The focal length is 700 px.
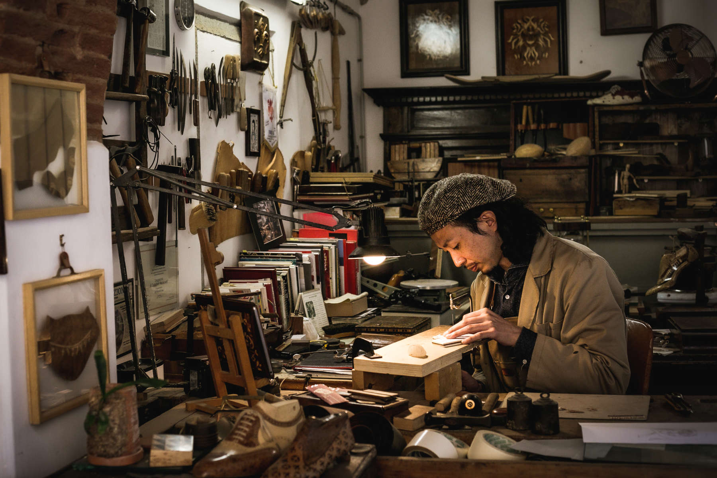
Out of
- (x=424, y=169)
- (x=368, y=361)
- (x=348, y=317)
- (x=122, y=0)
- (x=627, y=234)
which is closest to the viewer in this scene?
(x=368, y=361)

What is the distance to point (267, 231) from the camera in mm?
4527

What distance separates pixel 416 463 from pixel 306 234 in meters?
3.14

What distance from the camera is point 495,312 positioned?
297cm

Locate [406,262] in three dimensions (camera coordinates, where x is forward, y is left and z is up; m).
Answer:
(5.94, -0.41, -0.20)

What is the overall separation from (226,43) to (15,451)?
296cm

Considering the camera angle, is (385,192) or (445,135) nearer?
(385,192)

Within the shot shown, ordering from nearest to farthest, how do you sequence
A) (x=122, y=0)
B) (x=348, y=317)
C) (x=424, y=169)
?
(x=122, y=0), (x=348, y=317), (x=424, y=169)

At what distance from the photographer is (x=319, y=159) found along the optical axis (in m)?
6.04

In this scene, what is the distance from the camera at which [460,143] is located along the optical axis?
7680 mm

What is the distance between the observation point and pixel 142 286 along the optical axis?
103 inches

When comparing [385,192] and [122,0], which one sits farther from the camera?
[385,192]

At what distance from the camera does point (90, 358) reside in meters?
2.04

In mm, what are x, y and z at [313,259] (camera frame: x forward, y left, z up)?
(4324, 280, -130)

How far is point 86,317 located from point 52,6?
0.88m

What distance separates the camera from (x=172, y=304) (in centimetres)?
352

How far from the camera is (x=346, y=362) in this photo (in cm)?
298

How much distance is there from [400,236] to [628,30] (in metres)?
3.54

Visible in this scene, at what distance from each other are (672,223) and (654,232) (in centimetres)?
17

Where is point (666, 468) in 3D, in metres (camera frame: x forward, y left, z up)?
(1.77, -0.78, -0.58)

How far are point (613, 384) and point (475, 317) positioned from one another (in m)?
0.56

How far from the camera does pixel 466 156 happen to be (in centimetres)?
740

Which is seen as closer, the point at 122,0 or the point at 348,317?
the point at 122,0
